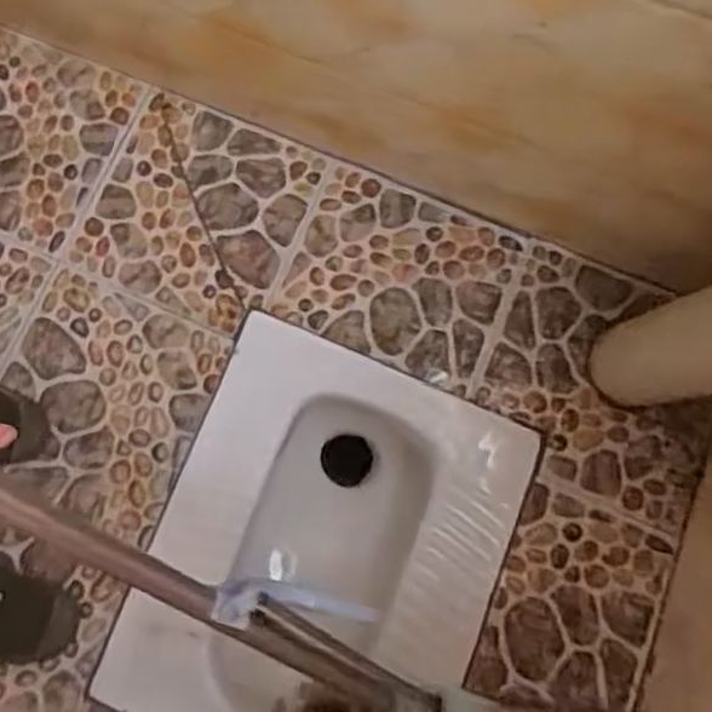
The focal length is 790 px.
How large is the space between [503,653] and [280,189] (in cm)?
67.7

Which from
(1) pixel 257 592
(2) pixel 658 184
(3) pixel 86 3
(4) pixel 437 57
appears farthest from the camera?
(3) pixel 86 3

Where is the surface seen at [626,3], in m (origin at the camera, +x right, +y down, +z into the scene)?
(0.211, -0.279, 0.605)

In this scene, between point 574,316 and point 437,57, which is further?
point 574,316

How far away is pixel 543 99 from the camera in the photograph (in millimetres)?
791

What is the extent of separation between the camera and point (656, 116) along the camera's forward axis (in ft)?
2.446

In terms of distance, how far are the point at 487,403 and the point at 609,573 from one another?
0.253 meters

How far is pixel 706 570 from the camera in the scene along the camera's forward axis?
1015 mm

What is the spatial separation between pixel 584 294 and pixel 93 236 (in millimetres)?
709

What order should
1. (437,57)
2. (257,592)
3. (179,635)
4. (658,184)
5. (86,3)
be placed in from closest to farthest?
1. (257,592)
2. (437,57)
3. (658,184)
4. (86,3)
5. (179,635)

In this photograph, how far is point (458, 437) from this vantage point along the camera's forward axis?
3.756 feet

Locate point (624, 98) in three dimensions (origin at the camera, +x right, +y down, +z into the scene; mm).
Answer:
(248, -245, 737)

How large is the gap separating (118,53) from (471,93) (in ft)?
1.880

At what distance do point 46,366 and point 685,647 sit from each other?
0.853m

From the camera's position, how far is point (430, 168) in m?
1.066

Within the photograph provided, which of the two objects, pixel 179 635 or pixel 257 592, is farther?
pixel 179 635

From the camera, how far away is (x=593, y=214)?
1.012m

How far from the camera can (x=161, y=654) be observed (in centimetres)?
109.7

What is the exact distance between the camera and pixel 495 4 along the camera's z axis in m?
0.665

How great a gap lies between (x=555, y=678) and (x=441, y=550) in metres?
0.194

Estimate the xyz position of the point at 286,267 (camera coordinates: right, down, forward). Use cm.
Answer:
(-10.4, -13.5, 113.6)

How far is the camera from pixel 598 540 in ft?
3.716
